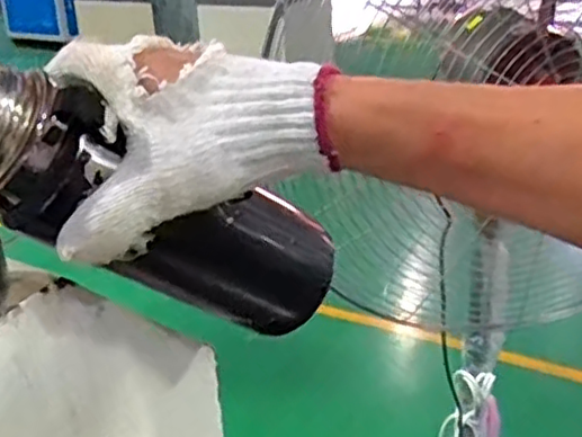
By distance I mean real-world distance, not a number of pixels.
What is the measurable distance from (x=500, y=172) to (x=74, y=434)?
0.266 metres

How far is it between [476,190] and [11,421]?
25.2 centimetres

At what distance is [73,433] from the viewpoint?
1.332 ft

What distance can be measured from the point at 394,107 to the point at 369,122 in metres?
0.013

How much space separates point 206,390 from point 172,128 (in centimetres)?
24.2

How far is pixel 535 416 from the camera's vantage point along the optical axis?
232.8 centimetres

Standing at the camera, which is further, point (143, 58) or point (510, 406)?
point (510, 406)

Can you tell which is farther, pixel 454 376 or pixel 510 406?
pixel 510 406

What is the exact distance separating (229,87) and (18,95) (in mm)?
98

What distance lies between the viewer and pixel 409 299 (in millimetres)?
1346

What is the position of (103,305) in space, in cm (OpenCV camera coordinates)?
(-10.5, 4.9, 40.9)

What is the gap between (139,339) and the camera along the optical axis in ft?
1.453

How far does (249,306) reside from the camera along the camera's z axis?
0.450 meters

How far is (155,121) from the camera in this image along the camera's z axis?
1.126 ft

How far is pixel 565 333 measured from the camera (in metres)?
2.184

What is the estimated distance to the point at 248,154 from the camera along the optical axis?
0.338m

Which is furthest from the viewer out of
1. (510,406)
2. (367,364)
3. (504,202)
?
(367,364)

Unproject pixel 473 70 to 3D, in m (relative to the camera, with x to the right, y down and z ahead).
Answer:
(0.224, -0.183, 0.926)

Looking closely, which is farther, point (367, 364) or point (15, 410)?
point (367, 364)

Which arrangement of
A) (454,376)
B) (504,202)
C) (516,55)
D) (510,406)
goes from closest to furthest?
(504,202) → (516,55) → (454,376) → (510,406)

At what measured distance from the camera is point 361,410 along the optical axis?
2.703 metres

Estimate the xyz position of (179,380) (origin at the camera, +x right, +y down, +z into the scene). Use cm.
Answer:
(-7.4, 10.7, 48.8)

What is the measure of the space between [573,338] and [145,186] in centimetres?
207.3
